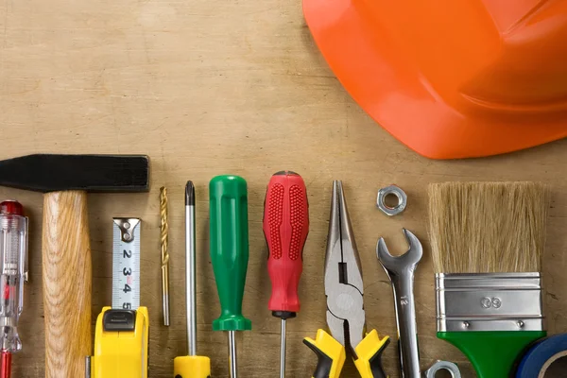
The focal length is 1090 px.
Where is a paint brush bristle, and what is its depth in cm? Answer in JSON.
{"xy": [488, 226], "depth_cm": 62.9}
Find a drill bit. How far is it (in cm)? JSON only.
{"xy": [164, 254], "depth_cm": 64.0}
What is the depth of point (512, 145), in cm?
65.1
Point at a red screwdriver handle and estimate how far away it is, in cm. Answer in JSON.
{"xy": [284, 239], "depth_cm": 61.7}
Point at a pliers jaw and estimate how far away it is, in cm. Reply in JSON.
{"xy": [342, 275], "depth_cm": 63.3}
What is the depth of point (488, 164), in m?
0.661
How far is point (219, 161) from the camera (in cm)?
65.4
